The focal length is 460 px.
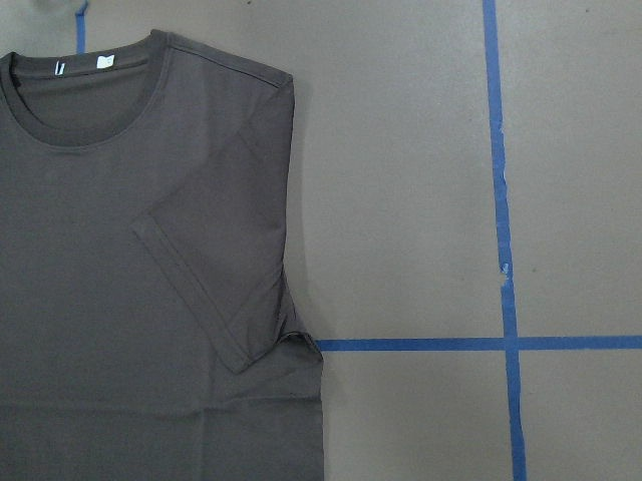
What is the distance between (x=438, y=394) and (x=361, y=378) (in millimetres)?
63

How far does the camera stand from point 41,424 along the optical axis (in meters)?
0.445

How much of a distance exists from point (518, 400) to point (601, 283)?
111mm

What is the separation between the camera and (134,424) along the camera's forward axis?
1.391 ft

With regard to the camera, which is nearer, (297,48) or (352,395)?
(352,395)

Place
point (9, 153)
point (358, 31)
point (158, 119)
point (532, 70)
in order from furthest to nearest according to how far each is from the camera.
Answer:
point (9, 153) → point (158, 119) → point (358, 31) → point (532, 70)

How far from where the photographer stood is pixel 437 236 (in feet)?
1.262

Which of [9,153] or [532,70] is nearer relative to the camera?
[532,70]

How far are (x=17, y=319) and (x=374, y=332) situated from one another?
0.356 metres

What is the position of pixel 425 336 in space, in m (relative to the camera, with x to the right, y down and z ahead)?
(0.085, 0.080, 0.380)

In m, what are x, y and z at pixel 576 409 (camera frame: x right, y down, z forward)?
(0.193, 0.130, 0.352)

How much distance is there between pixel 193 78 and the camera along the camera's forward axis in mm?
444

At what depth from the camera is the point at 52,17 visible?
19.14 inches

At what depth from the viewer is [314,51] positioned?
1.384 feet

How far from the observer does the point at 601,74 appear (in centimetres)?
36.9

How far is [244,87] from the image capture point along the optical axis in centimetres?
43.0

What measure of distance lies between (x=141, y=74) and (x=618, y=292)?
1.520 ft

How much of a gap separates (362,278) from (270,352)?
0.102 m

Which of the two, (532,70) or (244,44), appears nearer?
(532,70)

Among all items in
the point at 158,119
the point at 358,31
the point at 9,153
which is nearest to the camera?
the point at 358,31

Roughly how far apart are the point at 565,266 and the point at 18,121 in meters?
0.542

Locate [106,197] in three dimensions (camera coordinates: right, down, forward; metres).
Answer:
(-0.210, -0.040, 0.453)

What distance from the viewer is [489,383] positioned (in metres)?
0.366
